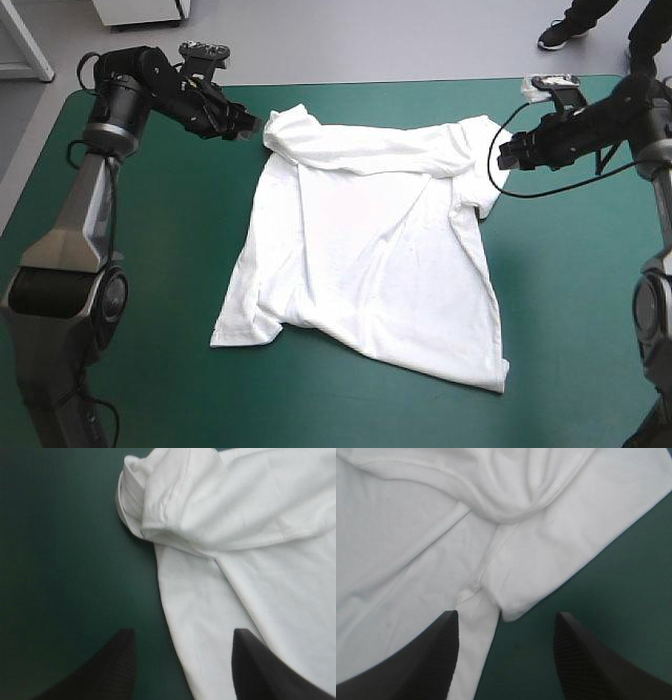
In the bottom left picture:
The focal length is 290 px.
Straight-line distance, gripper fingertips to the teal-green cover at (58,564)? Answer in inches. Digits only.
7.9

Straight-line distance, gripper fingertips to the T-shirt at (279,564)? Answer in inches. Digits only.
8.4

